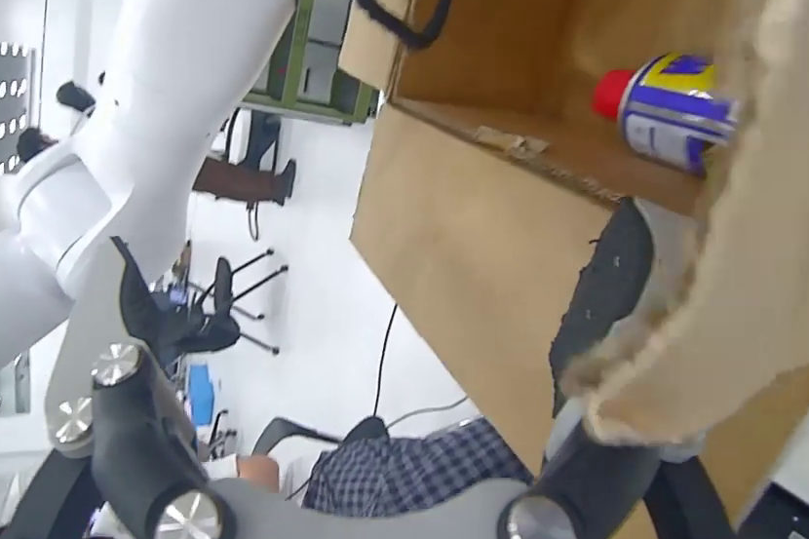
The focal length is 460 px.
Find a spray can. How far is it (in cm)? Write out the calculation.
Location: (670, 110)
Opposite edges: (645, 156), (686, 55)
Apparent span = √((686 − 645)² + (156 − 55)²) = 109 px
Actual span ≈ 6.1 cm
Depth = focal length × actual span ÷ apparent span = 460 × 6.1 ÷ 109 = 25.7 cm
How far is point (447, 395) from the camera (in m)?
1.590
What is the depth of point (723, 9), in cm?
27.8
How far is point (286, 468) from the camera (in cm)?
103.1
